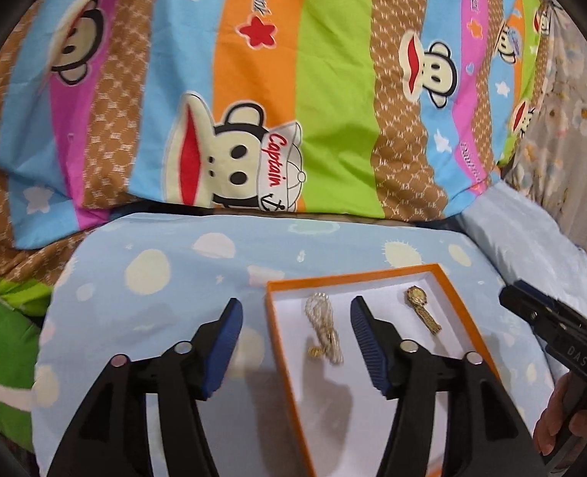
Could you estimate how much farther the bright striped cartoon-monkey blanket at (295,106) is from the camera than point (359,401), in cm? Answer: 16.6 cm.
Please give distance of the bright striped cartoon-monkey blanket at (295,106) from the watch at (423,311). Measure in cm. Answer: 32.8 cm.
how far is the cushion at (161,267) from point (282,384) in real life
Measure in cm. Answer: 15.9 cm.
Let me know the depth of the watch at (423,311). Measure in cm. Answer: 22.3 cm.
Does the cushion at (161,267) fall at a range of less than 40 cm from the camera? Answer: Yes.
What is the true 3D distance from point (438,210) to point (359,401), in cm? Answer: 36.6 cm.
